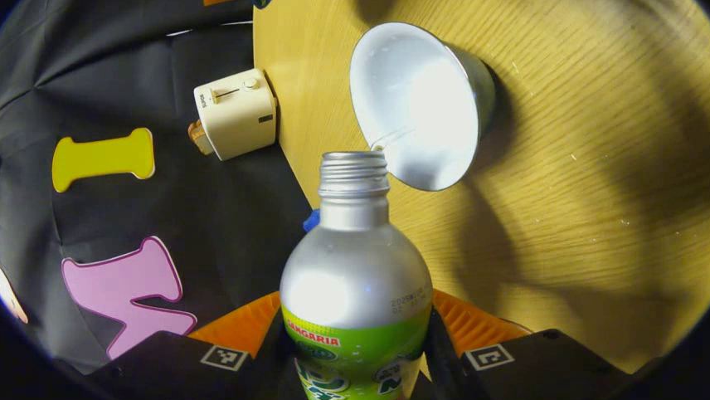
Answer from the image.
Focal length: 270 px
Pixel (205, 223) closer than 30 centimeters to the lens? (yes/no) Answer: no
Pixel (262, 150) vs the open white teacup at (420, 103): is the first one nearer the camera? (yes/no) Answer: no
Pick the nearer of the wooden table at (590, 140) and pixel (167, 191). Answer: the wooden table at (590, 140)
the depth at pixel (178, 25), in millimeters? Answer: 524 millimeters
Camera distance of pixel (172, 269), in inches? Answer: 15.4 inches
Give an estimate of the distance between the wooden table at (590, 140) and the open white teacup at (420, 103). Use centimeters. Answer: 8.5 centimeters
